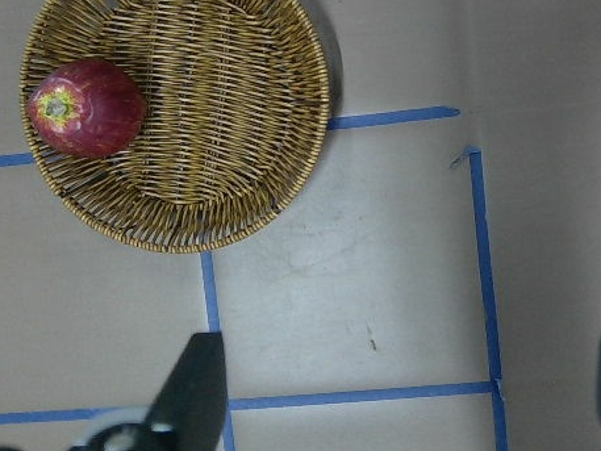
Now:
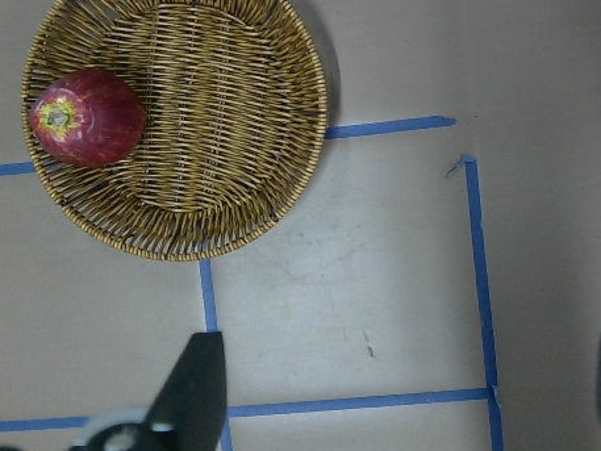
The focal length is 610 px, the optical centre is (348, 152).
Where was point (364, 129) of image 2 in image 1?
[367, 120]
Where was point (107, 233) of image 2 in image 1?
[107, 225]
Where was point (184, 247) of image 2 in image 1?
[185, 239]
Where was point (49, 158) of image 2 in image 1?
[48, 149]
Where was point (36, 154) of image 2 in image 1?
[35, 145]
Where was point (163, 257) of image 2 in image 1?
[164, 248]
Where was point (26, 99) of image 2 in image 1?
[25, 89]
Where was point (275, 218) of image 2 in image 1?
[277, 210]
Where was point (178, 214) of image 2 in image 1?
[179, 206]
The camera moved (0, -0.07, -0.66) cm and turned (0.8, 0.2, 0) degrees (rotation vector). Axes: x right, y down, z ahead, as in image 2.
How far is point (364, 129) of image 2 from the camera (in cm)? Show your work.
In image 1: (367, 120)
Lens distortion: small
With the camera's turn undone = (367, 120) rotated by (-0.8, -0.2, 0) degrees = (365, 129)
Shift in x = 365 − 364 = 1 px, too small to triangulate
Depth ≈ 52.1 cm
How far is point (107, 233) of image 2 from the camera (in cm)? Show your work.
In image 1: (107, 225)
Lens distortion: small
With the camera's turn undone = (107, 225) rotated by (-0.8, -0.2, 0) degrees = (104, 234)
Shift in x = 104 − 107 = -3 px, too small to triangulate
Depth ≈ 50.5 cm
